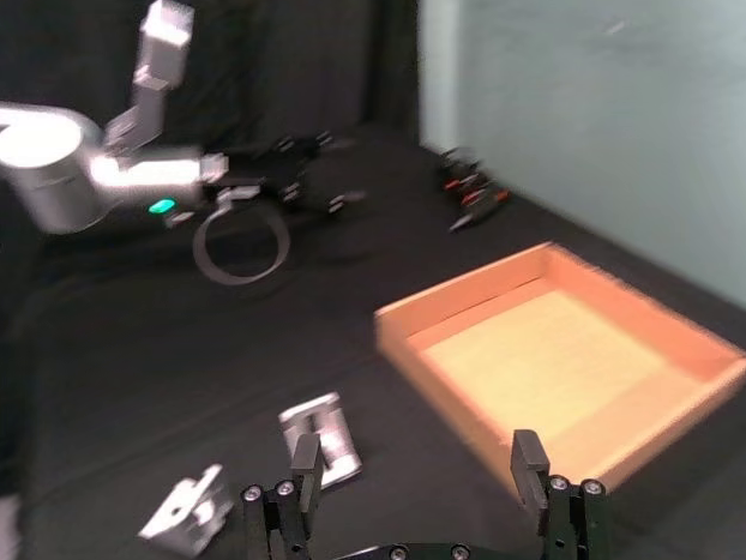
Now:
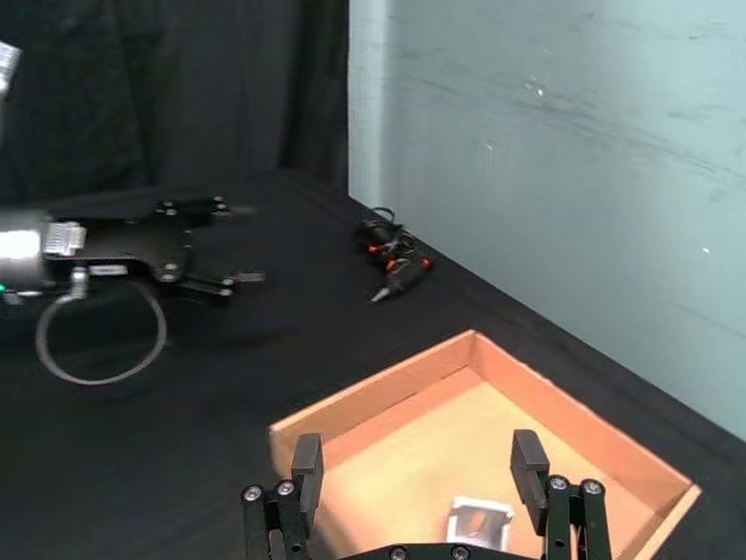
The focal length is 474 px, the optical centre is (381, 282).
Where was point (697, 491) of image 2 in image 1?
out of view
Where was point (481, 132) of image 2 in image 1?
[554, 75]
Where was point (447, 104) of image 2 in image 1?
[520, 51]
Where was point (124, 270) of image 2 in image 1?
[258, 190]
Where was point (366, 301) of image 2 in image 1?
[447, 228]
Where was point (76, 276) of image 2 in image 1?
[222, 197]
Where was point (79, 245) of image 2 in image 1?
[226, 169]
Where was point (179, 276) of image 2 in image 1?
[299, 195]
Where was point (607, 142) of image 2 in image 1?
[684, 73]
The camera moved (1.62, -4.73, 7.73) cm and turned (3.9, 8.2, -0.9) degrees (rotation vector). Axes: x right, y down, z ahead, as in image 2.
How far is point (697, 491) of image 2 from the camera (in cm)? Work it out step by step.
In image 1: out of view, so can't triangulate
Estimated depth ≈ 30.1 cm
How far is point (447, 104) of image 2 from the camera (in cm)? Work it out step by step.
In image 1: (520, 51)
Lens distortion: small
With the camera's turn undone = (520, 51) rotated by (-3.9, -8.2, 0.9) degrees = (449, 98)
Disparity in y = 98 − 104 = -6 px, too small to triangulate
Estimated depth ≈ 93.0 cm
